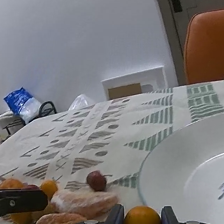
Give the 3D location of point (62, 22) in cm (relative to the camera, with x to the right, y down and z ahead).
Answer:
(-37.4, -66.0, 182.4)

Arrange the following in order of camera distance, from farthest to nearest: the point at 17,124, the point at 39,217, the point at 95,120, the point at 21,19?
the point at 17,124
the point at 21,19
the point at 95,120
the point at 39,217

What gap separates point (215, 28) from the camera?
2.382 ft

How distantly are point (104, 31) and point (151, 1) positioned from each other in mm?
380

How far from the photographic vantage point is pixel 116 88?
185.5 centimetres

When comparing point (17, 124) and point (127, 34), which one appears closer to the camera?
point (127, 34)

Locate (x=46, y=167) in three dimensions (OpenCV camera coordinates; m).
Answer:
(-0.103, 0.083, 0.393)

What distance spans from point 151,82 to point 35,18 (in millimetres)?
1010

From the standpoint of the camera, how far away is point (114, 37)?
1762mm

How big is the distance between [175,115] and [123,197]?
0.647ft

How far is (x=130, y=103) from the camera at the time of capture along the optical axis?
566mm

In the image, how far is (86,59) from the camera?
1.88m

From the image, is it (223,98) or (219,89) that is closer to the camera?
(223,98)

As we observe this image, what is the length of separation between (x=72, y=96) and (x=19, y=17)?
780 mm

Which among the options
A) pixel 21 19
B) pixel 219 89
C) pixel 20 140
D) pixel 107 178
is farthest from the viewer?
pixel 21 19

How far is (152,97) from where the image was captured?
0.56m

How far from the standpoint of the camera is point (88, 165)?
0.36 meters

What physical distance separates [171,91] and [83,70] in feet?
4.69

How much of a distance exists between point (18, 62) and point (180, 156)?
2.02 meters

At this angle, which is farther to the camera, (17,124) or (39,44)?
(17,124)

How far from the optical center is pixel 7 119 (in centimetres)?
209.6

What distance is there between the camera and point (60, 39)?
187.9cm

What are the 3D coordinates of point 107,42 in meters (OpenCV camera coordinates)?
(-0.038, -0.487, 1.792)
